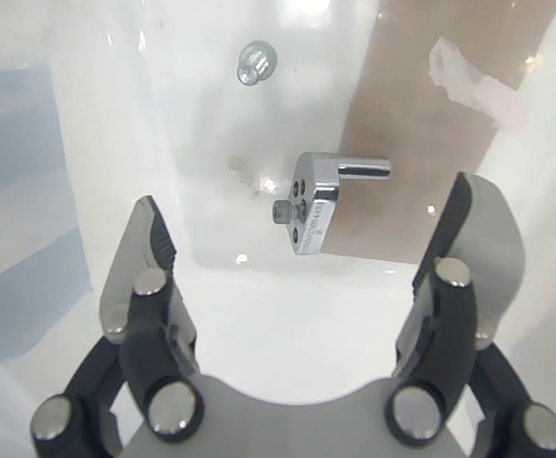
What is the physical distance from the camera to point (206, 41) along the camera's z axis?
0.360 ft

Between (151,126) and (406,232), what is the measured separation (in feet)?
0.423

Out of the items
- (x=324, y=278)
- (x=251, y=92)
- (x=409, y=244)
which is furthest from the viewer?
(x=324, y=278)

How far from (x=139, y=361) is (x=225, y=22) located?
0.104 meters

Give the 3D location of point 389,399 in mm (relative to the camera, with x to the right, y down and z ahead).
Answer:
(21, 31, 64)

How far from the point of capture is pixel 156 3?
10.2 cm

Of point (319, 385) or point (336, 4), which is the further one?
point (319, 385)

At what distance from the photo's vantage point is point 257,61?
111 mm

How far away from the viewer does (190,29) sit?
10.7cm

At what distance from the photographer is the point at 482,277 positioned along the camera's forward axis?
84 mm

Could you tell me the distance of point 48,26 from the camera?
0.355ft

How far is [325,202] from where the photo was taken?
0.126m

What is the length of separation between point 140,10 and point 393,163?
0.113 m

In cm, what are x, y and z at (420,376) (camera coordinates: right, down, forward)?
(2.9, 2.9, 6.9)

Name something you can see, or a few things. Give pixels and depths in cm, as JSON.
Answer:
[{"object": "bolt", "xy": [255, 65], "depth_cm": 11.1}, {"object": "metal bracket", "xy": [321, 181], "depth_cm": 12.4}]

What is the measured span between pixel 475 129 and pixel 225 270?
141 mm

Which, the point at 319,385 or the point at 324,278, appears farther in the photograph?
the point at 319,385

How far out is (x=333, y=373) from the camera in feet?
0.890
